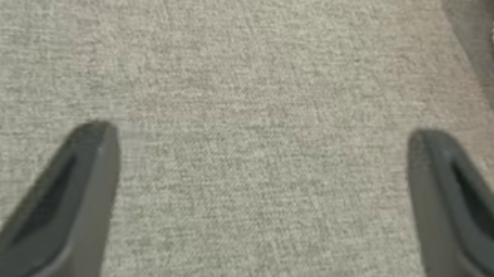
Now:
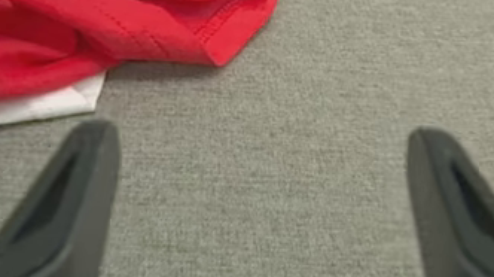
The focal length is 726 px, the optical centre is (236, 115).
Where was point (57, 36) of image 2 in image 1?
out of view
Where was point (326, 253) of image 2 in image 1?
out of view
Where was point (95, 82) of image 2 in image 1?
out of view
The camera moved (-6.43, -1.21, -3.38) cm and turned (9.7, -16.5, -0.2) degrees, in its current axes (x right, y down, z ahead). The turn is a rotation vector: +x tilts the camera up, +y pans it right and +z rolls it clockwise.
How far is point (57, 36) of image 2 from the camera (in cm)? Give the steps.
Match in image 1: out of view, so can't triangulate
Depth: about 22.7 cm
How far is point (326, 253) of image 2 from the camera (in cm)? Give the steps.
Match in image 1: out of view, so can't triangulate
Depth: about 20.6 cm
